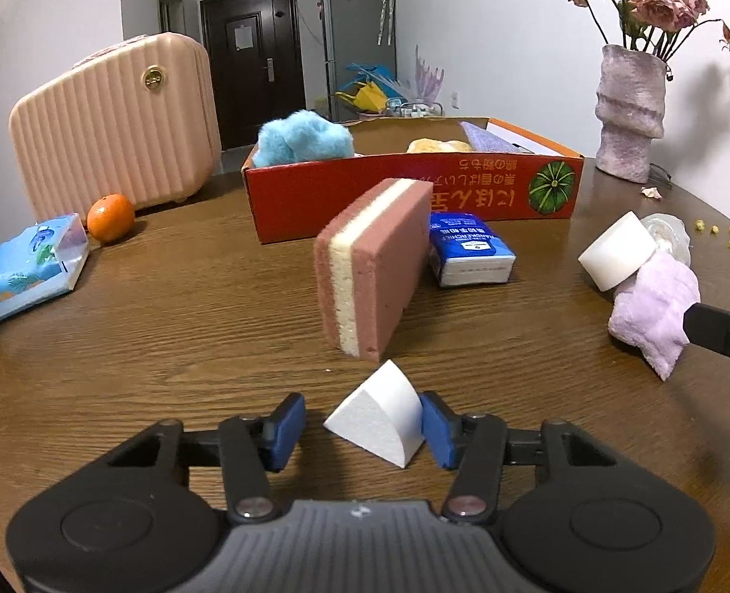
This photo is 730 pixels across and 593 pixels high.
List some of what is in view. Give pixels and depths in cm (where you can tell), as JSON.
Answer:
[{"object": "upright sponge", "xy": [372, 268], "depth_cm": 15.6}, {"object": "wedge", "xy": [381, 415], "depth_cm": 12.9}, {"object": "tissue pack", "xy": [28, 268]}, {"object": "red box", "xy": [340, 185], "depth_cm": 28.9}]

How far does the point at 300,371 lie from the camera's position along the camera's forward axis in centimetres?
19.1

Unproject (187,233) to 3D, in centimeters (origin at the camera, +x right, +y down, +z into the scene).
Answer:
(-18.8, -6.8, 35.2)

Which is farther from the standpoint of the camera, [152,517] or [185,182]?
[185,182]

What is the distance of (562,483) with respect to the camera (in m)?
0.06

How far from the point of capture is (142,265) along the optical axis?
1.000ft

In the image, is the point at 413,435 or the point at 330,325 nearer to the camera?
the point at 413,435

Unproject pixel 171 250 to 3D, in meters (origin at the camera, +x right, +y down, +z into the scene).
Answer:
(-0.192, -0.047, 0.325)

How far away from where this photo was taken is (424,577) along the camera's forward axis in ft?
0.13

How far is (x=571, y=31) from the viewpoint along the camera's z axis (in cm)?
72.4

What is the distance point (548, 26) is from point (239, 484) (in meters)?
1.32

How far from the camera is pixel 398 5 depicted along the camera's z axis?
6.939 ft

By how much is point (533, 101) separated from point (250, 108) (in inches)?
156.43

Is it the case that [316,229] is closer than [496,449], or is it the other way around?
[496,449]

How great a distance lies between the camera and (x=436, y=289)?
246 millimetres

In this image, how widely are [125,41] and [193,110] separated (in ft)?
0.63

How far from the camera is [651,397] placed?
155 mm

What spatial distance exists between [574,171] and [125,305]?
16.95 inches
